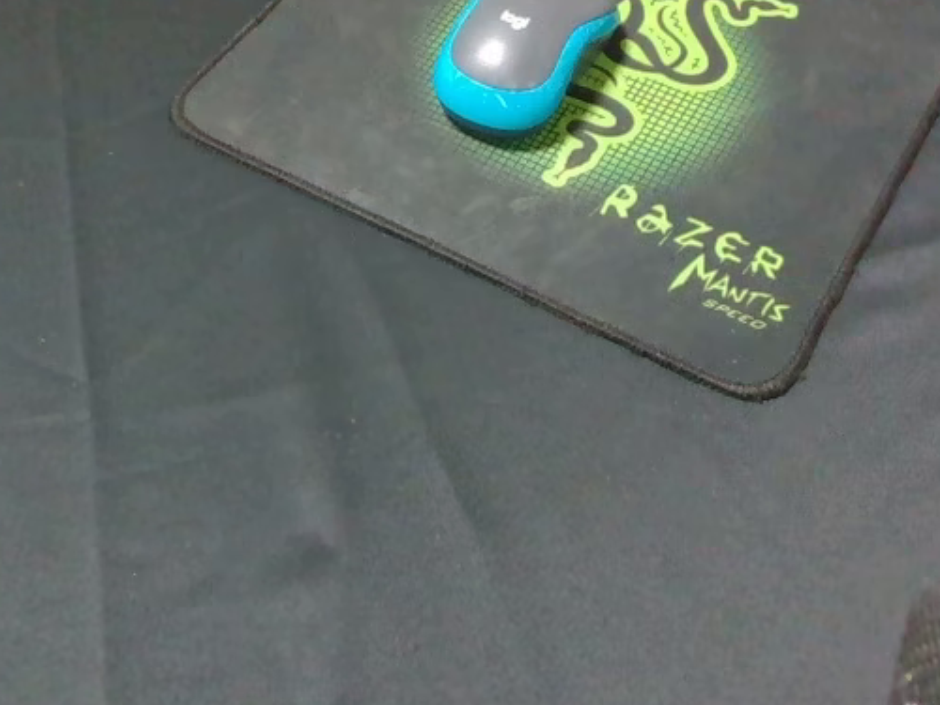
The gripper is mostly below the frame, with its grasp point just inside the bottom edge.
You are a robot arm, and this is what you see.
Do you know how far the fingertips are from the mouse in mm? 369mm
